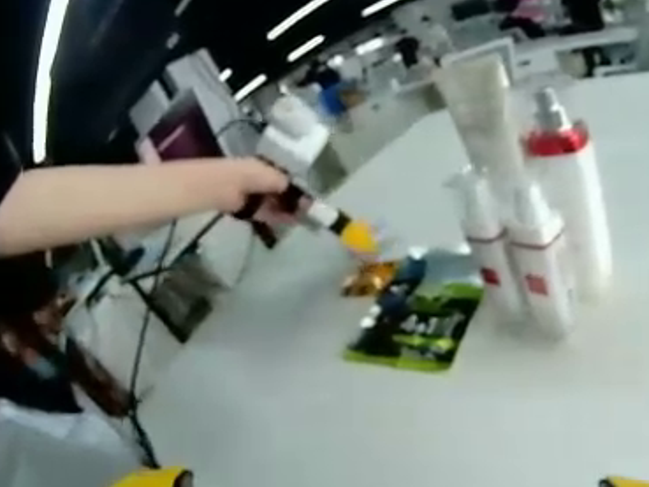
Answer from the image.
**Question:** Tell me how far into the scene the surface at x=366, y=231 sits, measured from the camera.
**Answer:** 17.4 inches

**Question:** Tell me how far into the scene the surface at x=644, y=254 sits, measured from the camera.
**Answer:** 8.8 inches

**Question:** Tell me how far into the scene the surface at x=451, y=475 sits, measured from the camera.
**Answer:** 6.9 inches

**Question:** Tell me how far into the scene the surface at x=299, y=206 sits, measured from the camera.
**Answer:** 16.4 inches

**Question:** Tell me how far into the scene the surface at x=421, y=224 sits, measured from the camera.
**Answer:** 18.7 inches

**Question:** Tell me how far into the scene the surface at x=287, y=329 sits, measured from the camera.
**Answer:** 16.8 inches

